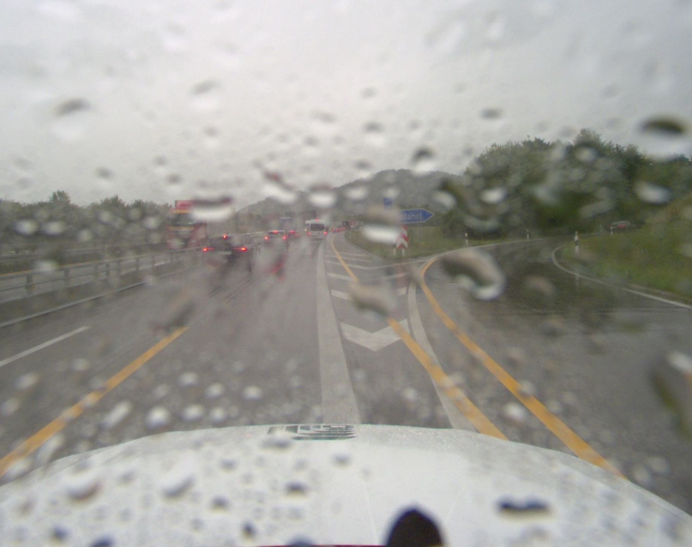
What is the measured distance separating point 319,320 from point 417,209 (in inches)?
1148

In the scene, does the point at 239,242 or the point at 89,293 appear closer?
the point at 89,293

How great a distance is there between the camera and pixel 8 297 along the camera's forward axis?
850 cm

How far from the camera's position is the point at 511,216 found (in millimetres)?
59921

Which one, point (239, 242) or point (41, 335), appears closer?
point (41, 335)

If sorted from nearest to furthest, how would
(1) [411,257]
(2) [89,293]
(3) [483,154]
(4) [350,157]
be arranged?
(2) [89,293], (1) [411,257], (4) [350,157], (3) [483,154]

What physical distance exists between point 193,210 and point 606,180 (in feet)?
205

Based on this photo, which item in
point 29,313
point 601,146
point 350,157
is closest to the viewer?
point 29,313

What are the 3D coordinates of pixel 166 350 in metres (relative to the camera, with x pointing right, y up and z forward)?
(-2.33, -0.97, 6.71)

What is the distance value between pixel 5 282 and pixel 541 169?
221 feet

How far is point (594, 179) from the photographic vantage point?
7344 cm

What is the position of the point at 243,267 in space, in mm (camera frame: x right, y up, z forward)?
(-3541, 227, 17719)

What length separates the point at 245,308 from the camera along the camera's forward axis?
58.4 ft

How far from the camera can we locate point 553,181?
67.4 m

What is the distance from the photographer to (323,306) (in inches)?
415

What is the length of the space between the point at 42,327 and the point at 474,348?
7.68m

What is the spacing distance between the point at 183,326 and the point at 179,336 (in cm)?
81

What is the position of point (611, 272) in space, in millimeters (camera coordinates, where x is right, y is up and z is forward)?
(7895, 111, 16748)

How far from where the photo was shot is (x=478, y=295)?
2814 cm

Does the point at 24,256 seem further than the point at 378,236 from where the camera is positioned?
No

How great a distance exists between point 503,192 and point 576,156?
19.4 metres

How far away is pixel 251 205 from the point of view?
58.2 ft

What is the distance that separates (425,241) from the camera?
2864 cm
